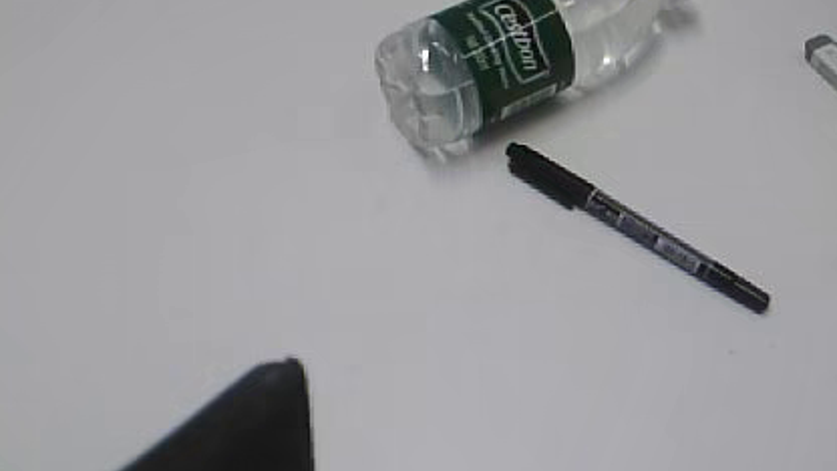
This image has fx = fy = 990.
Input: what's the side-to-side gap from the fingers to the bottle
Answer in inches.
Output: Left by 1.4 inches
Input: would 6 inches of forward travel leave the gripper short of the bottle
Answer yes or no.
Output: Yes
